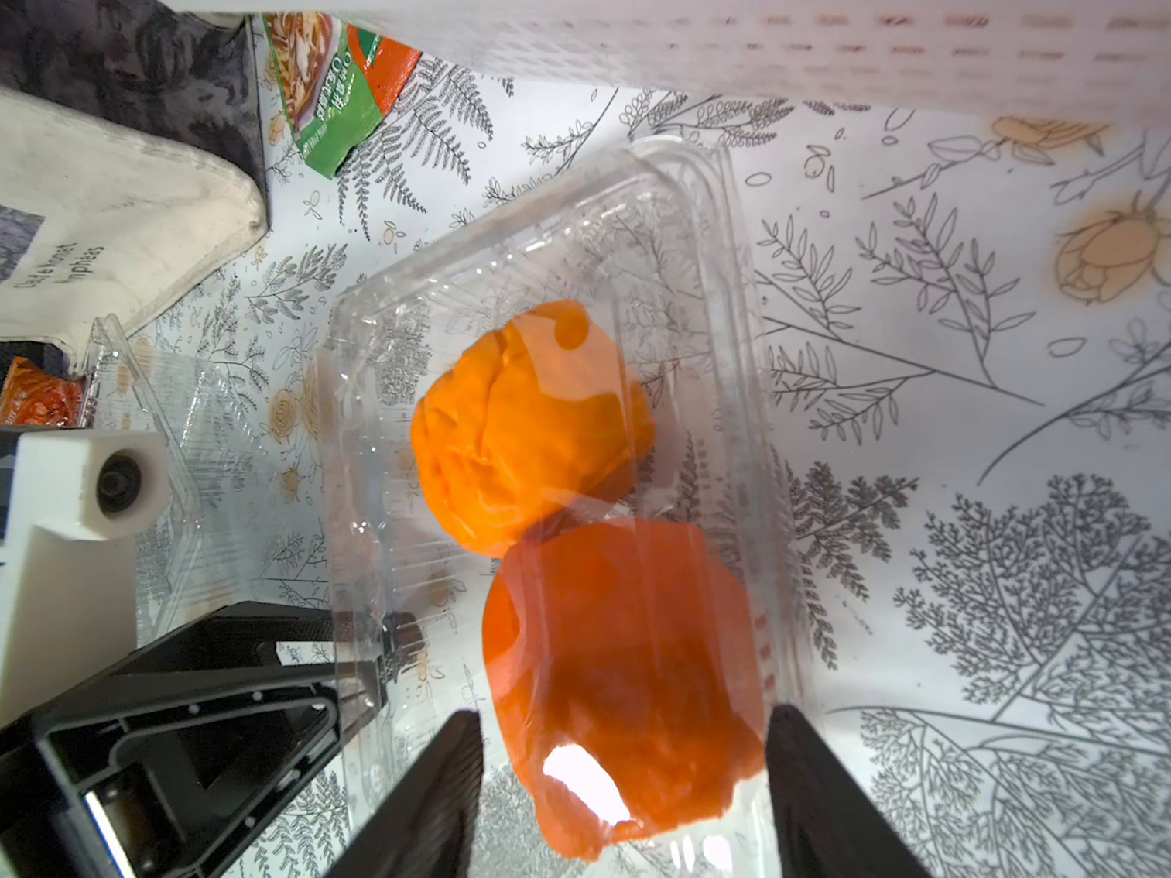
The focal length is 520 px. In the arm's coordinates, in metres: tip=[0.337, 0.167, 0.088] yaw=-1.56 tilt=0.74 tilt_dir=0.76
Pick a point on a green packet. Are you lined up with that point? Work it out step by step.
Green packet: at (344, 71)
Going straight down, the gripper lands at: (658, 705)
Offset right in the picture ≈ -0.199 m
Offset up in the picture ≈ 0.231 m
Picture right, in the arm's axes = (cos(yaw), sin(yaw)) = (cos(-1.56), sin(-1.56)) = (0.011, -1.000)
Picture up, in the arm's axes = (-sin(yaw), cos(yaw)) = (1.000, 0.011)
Move = offset right × picture right + offset up × picture up = -0.199 × (0.011, -1.000) + 0.231 × (1.000, 0.011) = (0.229, 0.202) m
New position = tip + move = (0.337, 0.167) + (0.229, 0.202) = (0.566, 0.369) m
Length of the move = √(0.229² + 0.202²) = 0.305 m
Lined up (within 0.02 m)? 0.305 ≥ 0.02, so no
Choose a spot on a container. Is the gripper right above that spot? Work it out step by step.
Container: at (622, 238)
Going straight down, the gripper lands at: (658, 705)
Offset right in the picture ≈ -0.044 m
Offset up in the picture ≈ 0.122 m
Picture right, in the arm's axes = (cos(yaw), sin(yaw)) = (cos(-1.56), sin(-1.56)) = (0.011, -1.000)
Picture up, in the arm's axes = (-sin(yaw), cos(yaw)) = (1.000, 0.011)
Move = offset right × picture right + offset up × picture up = -0.044 × (0.011, -1.000) + 0.122 × (1.000, 0.011) = (0.122, 0.045) m
New position = tip + move = (0.337, 0.167) + (0.122, 0.045) = (0.459, 0.212) m
Length of the move = √(0.122² + 0.045²) = 0.130 m
Lined up (within 0.02 m)? 0.130 ≥ 0.02, so no
